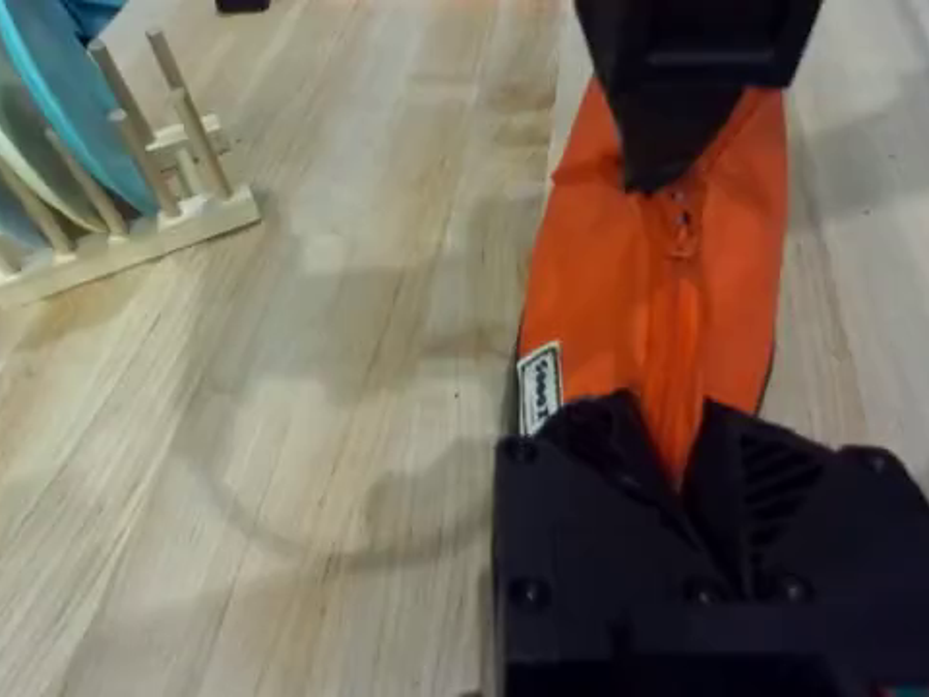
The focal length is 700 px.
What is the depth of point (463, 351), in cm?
30.5
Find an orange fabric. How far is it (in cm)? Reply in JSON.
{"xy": [655, 264], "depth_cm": 20.1}
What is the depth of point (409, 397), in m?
0.29
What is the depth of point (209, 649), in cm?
23.5
